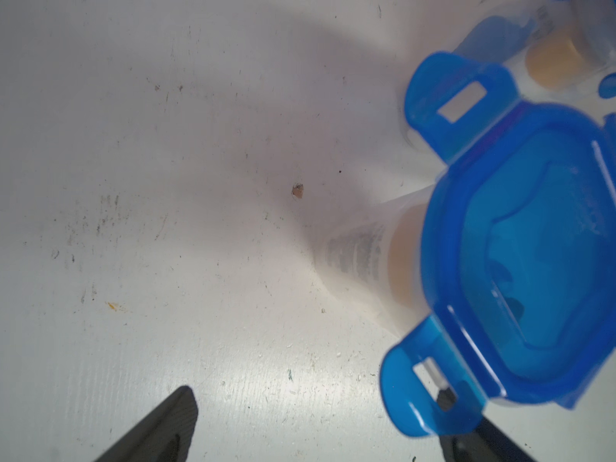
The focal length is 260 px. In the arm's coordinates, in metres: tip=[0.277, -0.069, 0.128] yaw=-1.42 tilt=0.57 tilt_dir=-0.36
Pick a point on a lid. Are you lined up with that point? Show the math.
Lid: pixel (566, 215)
Where the gripper would land: (262, 320)
Gap right in the image ~ 0.080 m
Gap up in the image ~ 0.060 m
Image right, in the arm's axes = (cos(yaw), sin(yaw)) = (cos(-1.42), sin(-1.42)) = (0.150, -0.989)
Image up, in the arm's axes = (-sin(yaw), cos(yaw)) = (0.989, 0.150)
Move = gap right * image right + gap up * image up = 0.080 * (0.150, -0.989) + 0.060 * (0.989, 0.150) = (0.071, -0.070) m
New position = tip + move = (0.277, -0.069) + (0.071, -0.070) = (0.348, -0.139) m
Distance to move = sqrt(0.071**2 + (-0.070)**2) = 0.100 m
Lined up (within 0.02 m)? 0.100 >= 0.02, so no
